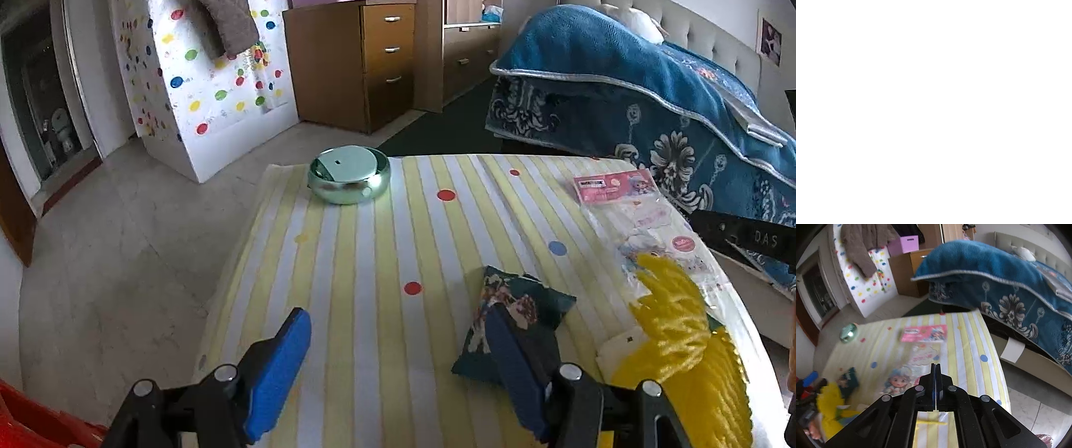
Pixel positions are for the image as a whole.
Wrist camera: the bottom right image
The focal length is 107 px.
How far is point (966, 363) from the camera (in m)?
0.16
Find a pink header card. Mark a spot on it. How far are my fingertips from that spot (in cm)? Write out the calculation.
Where the fingertips would meet: pixel (936, 370), depth ≈ 12.9 cm
Pink header card: pixel (924, 333), depth ≈ 20.8 cm
Forward = object depth - fingertip depth = 20.8 - 12.9 = 7.9 cm
Right of the fingertips ≈ -2.2 cm
Down from the fingertips ≈ -5.1 cm
Distance = √(forward² + right² + down²) = √(7.9² + (-2.2)² + (-5.1)²) = 9.7 cm
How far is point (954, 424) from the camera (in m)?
0.10
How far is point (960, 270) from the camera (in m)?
0.21
